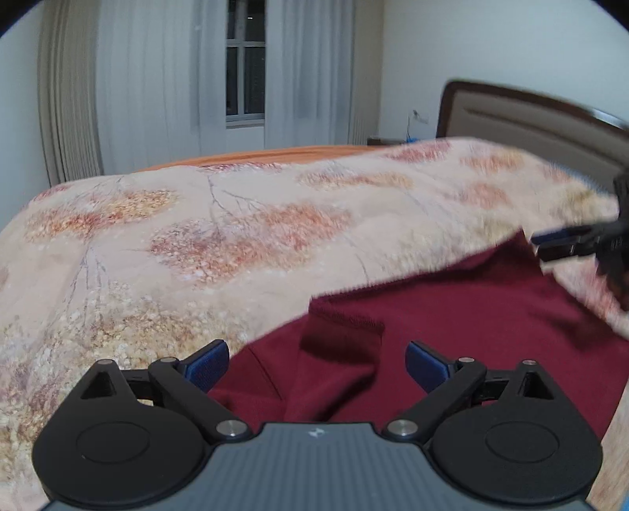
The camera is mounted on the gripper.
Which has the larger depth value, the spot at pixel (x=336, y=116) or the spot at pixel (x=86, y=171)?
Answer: The more distant is the spot at pixel (x=336, y=116).
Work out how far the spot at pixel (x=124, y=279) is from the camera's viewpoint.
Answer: That's 0.27m.
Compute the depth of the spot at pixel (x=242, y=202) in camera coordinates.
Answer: Roughly 0.47m.
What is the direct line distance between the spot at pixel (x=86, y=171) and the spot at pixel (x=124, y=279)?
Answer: That's roughly 2.38m.
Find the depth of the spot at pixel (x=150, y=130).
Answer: Approximately 1.89m.
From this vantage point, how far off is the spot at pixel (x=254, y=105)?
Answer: The depth is 2.81m.
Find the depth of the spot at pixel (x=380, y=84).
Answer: Close to 2.50m.
